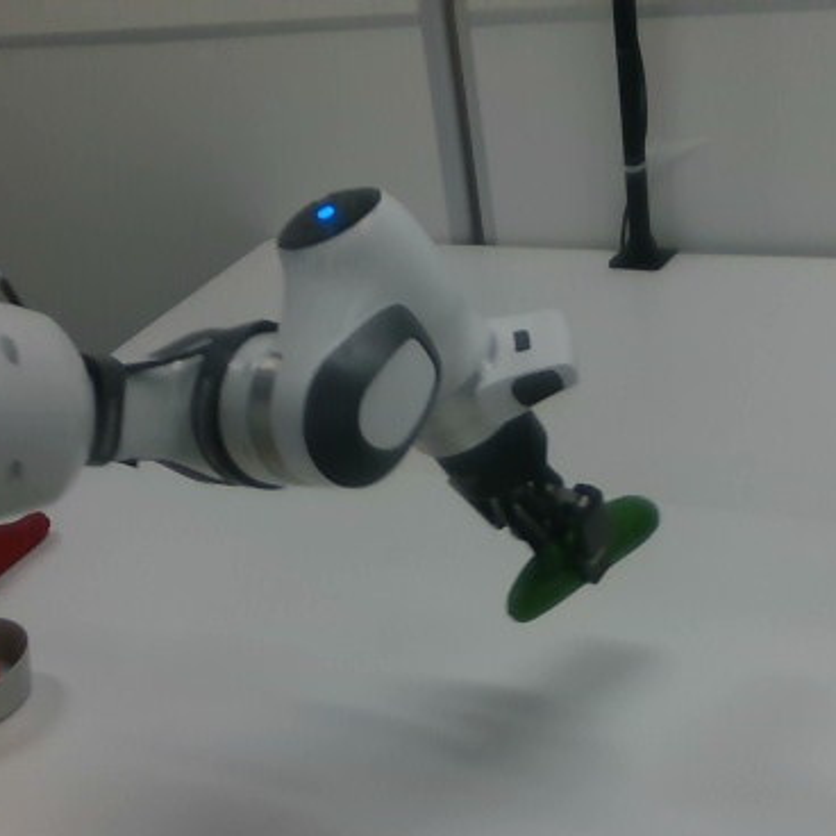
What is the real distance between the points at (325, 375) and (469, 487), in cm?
19.1
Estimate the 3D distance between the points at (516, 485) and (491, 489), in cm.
1.7
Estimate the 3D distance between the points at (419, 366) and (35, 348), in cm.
25.3
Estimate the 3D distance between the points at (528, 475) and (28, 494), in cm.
39.1
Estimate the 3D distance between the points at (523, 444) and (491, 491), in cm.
4.0
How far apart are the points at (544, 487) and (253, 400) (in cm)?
23.7
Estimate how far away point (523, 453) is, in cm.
92.8
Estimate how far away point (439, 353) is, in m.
0.852
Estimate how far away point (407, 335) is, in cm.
80.5
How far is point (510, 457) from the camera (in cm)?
92.2
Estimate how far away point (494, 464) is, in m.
0.921
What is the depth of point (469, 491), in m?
0.947
